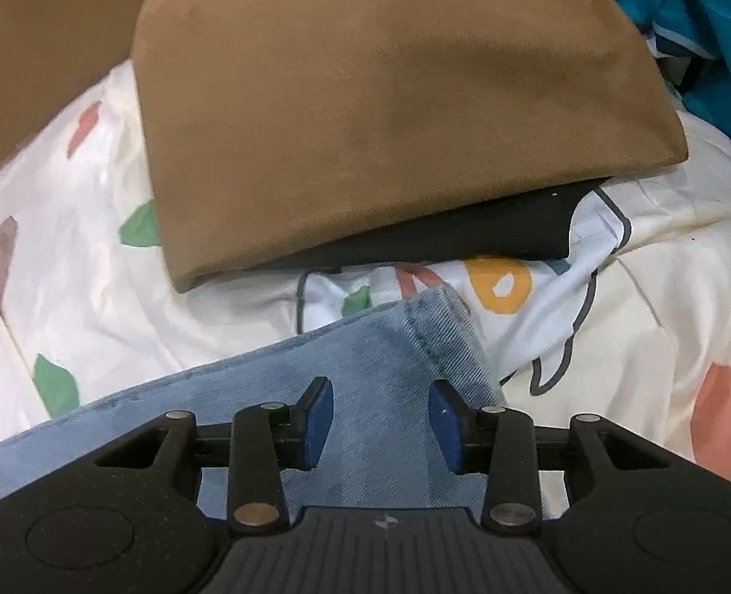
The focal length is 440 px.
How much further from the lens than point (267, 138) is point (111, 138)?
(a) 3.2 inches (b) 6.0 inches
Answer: b
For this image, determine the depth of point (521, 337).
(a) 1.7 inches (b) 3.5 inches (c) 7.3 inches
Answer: c
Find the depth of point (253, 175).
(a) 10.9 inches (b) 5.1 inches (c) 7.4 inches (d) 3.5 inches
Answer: c
